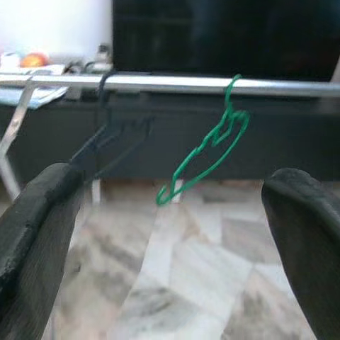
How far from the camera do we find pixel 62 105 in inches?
35.28

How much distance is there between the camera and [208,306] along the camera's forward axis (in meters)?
0.92

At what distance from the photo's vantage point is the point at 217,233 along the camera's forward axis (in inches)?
47.66

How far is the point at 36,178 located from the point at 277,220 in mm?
76

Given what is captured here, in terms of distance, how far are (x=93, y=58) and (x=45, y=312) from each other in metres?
1.29

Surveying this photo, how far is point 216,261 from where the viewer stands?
1084mm

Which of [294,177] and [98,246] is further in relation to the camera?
[98,246]

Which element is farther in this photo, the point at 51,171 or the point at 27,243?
the point at 51,171

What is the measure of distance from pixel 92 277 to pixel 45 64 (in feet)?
2.84

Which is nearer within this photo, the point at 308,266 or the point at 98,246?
the point at 308,266

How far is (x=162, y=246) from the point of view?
1.11 metres

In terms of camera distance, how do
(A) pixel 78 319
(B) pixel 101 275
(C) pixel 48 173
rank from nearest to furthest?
1. (C) pixel 48 173
2. (A) pixel 78 319
3. (B) pixel 101 275

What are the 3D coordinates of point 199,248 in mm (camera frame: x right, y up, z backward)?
(116, -312, -1126)

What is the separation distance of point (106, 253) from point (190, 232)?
360mm

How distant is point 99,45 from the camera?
3.888 ft

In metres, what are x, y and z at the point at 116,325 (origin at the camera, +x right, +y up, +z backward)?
(-0.162, -0.471, -0.837)

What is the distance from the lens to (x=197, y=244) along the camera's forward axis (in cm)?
114.3

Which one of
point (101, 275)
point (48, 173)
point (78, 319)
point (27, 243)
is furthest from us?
point (101, 275)

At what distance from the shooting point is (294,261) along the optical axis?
0.08 m

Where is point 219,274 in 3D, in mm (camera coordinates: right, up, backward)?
(178, -380, -1032)

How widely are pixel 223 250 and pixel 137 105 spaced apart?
65.5 centimetres

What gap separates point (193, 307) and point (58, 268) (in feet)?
3.09

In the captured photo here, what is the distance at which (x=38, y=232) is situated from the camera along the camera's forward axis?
0.206 feet
